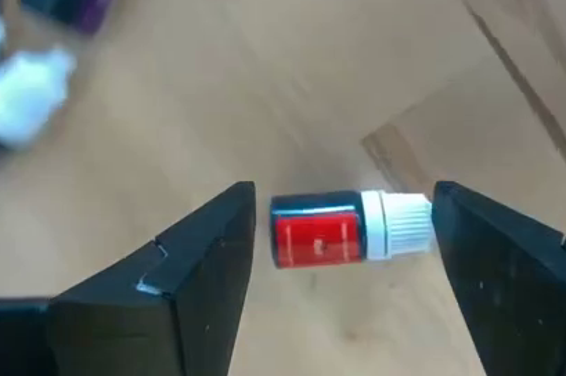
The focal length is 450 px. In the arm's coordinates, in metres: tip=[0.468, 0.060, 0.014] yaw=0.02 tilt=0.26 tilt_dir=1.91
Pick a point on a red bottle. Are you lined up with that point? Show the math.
Red bottle: pixel (349, 226)
Where the gripper would land: (356, 198)
Gap right in the image: about -0.002 m
Gap up in the image: about -0.006 m
Image right, in the arm's axes = (cos(yaw), sin(yaw)) = (cos(0.02), sin(0.02)) = (1.000, 0.020)
Image up, in the arm's axes = (-sin(yaw), cos(yaw)) = (-0.020, 1.000)
Move = gap right * image right + gap up * image up = -0.002 * (1.000, 0.020) + (-0.006) * (-0.020, 1.000) = (-0.002, -0.006) m
Target = tip + move = (0.468, 0.060) + (-0.002, -0.006) = (0.466, 0.054) m
Length of the move = sqrt((-0.002)^2 + (-0.006)^2) = 0.006 m
Lined up (within 0.02 m)? 0.006 < 0.02, so yes
